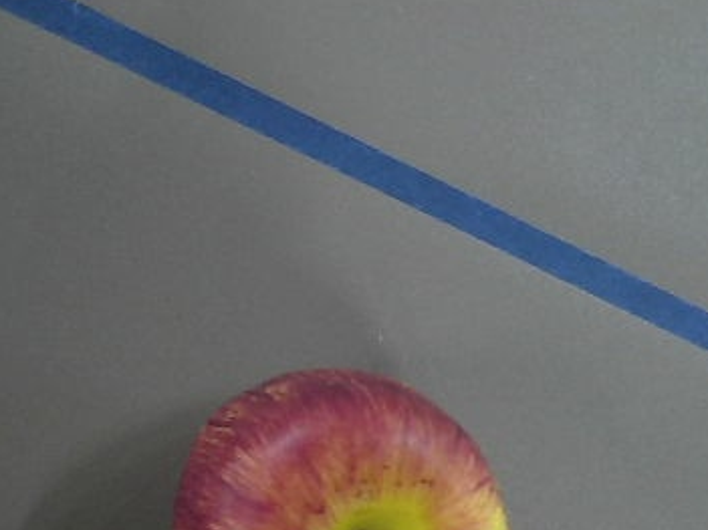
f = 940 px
[request] Checking: how far is point (426, 125) from my camera right now?
1) 19 inches
2) 10 inches
[reply] 2) 10 inches
[request] Measure point (200, 236) to point (545, 99), straight line.
1) 2 inches
2) 4 inches
[reply] 2) 4 inches
[request] Say the depth of point (374, 168).
1) 10 inches
2) 5 inches
3) 18 inches
[reply] 1) 10 inches
[request] What's the 3D distance point (632, 224) to point (224, 486)?
1) 4 inches
2) 8 inches
3) 6 inches
[reply] 3) 6 inches
[request] Let me know the depth of point (632, 224).
1) 22 inches
2) 47 inches
3) 10 inches
4) 100 inches
[reply] 3) 10 inches
[request] Give me the depth of point (626, 13).
1) 6 inches
2) 10 inches
[reply] 2) 10 inches
[request] Give an estimate of the distance between point (626, 13) and point (374, 168). Roughly is fine.
[reply] 3 inches
